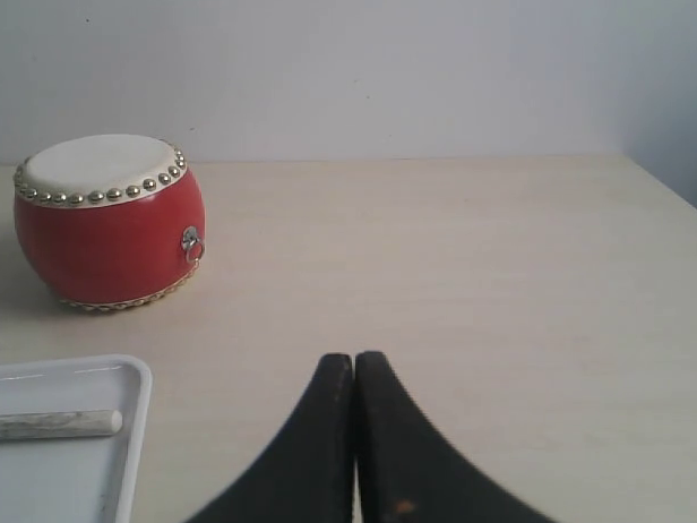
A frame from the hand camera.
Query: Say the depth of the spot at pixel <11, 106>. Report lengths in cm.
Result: approx. 63.0 cm
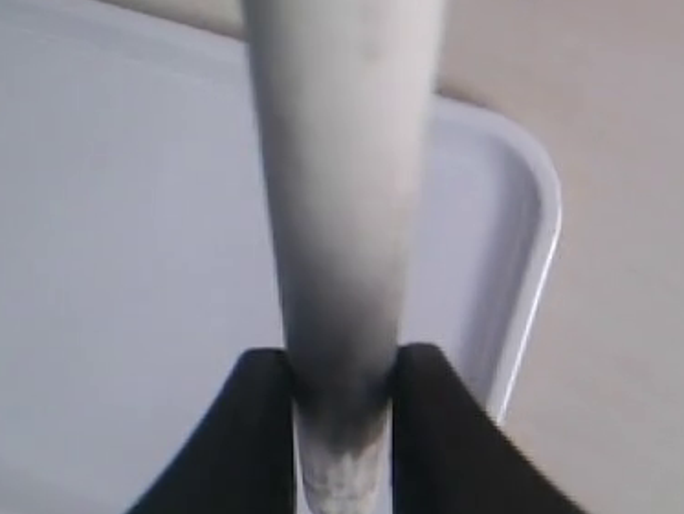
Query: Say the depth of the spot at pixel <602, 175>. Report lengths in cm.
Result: approx. 28.3 cm
